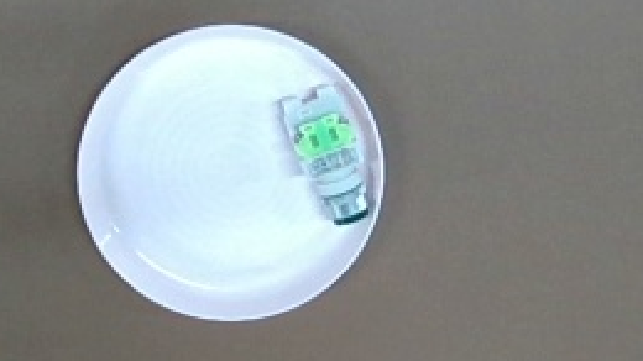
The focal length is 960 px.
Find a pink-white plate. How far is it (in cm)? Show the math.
Pixel: (186, 221)
Edge pixels: (75, 173), (384, 173)
Span in pixels = 384 - 75 = 309 px
Physical span: about 18.5 cm
Distance from the camera = focal length * physical span / span in pixels = 960 * 18.5 / 309 = 57.5 cm
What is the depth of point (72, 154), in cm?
58.4
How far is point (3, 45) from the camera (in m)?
0.567
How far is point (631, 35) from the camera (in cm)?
59.3
